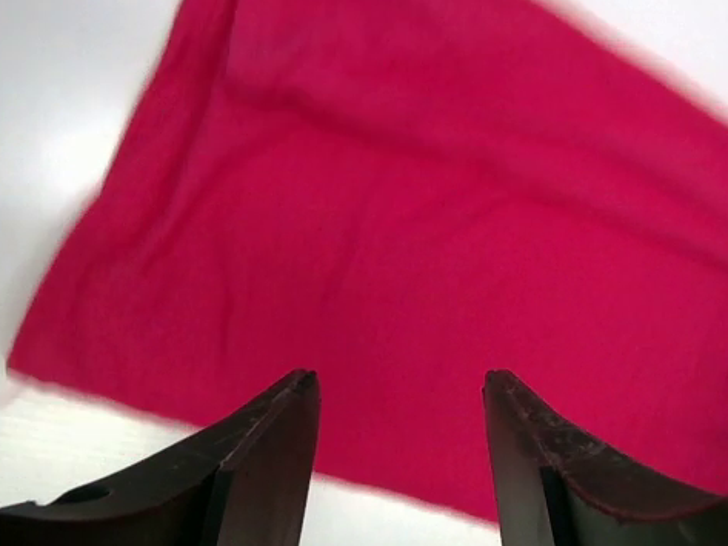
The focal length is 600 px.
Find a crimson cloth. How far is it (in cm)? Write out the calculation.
Location: (387, 182)
Endpoints: (415, 496), (569, 25)
Apparent span = sqrt((569 - 415)^2 + (496 - 25)^2) = 496 px
Physical span: about 31.2 cm
Distance = focal length * physical span / apparent span = 600 * 31.2 / 496 = 37.7 cm
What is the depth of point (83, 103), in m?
0.295
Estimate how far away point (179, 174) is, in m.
0.310
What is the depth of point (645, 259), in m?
0.411
